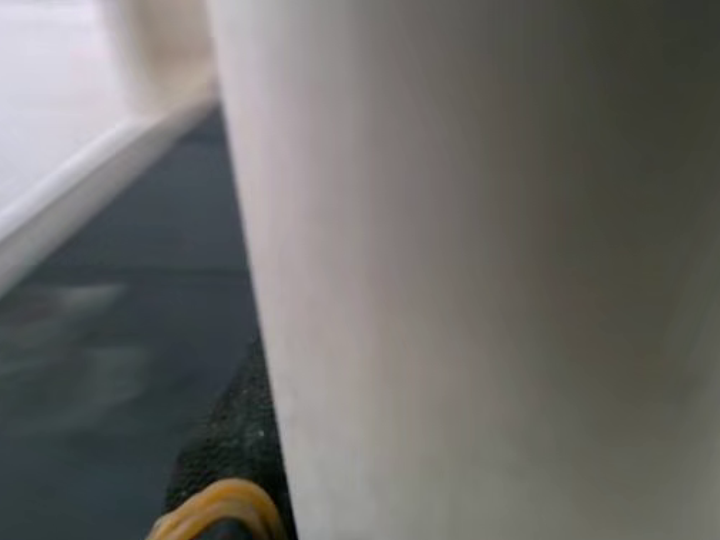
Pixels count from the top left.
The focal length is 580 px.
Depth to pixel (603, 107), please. approx. 4.0 cm
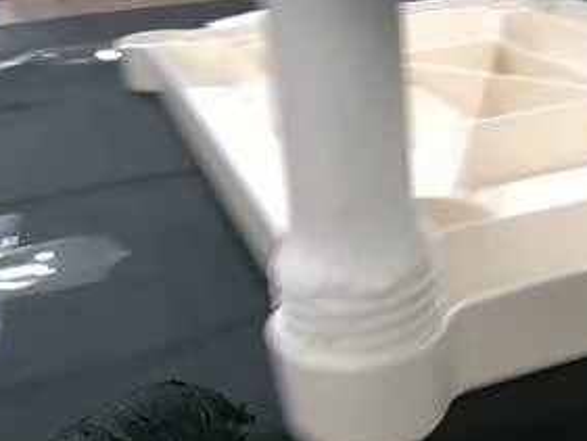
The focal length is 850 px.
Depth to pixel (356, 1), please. approx. 20.6 cm
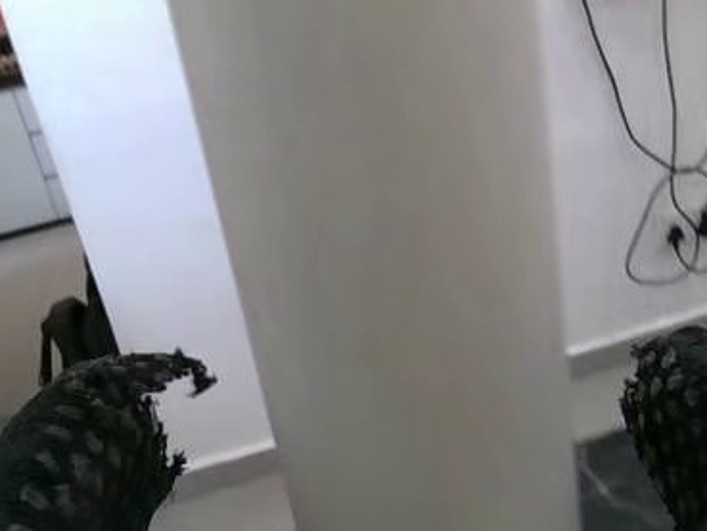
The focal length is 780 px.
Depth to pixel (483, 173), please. approx. 6.6 cm
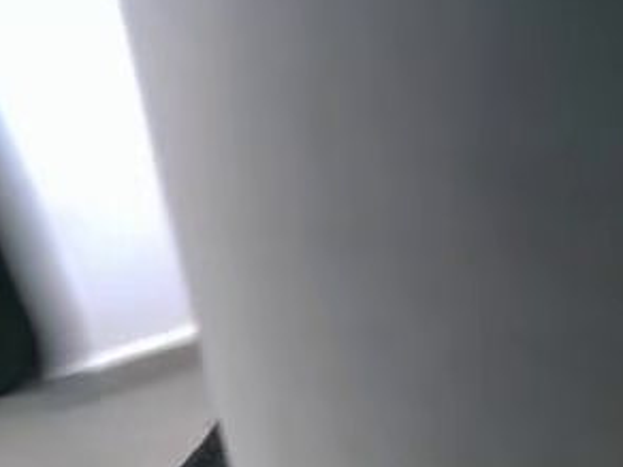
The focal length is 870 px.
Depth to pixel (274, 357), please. approx. 5.6 cm
